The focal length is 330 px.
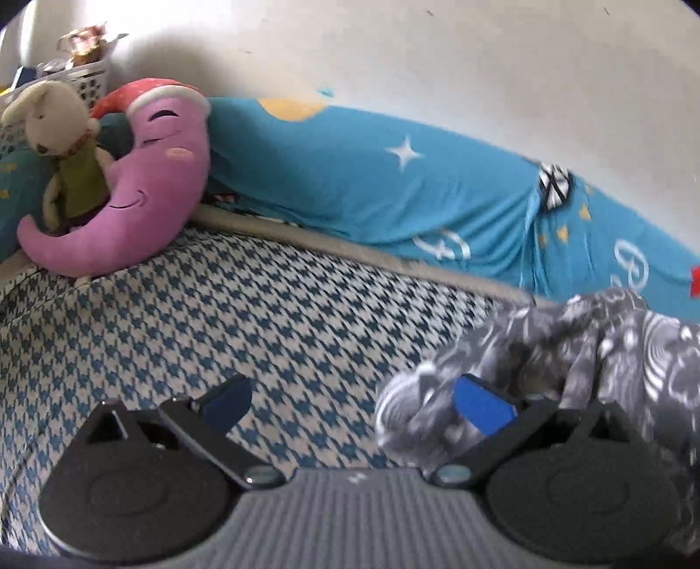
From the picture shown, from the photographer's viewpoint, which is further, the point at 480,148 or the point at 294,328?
the point at 480,148

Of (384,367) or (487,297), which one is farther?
(487,297)

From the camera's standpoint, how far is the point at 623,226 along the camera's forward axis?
0.334m

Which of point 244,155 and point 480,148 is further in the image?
point 244,155

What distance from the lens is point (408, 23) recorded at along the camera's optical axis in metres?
0.336

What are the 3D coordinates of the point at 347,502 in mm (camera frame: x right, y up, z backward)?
(-2, -38, -53)

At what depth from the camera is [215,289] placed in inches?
13.22

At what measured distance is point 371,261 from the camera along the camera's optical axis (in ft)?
1.339

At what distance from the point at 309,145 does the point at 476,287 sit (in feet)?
0.946

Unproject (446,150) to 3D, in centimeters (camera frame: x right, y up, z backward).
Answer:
(11.3, 19.0, -37.1)

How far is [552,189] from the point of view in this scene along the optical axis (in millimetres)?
348

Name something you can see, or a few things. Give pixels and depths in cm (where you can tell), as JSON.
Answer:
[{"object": "grey patterned garment", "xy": [582, 350]}, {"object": "houndstooth bedcover", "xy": [245, 315], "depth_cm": 31.6}, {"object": "white lattice basket", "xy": [89, 81]}, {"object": "cream plush rabbit", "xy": [61, 144]}]

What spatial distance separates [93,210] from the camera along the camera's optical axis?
33.8 cm

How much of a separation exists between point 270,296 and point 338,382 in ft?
0.404

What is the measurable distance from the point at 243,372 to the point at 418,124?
0.367 meters

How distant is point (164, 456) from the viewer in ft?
0.196

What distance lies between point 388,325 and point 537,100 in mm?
387

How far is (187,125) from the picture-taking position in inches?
13.30
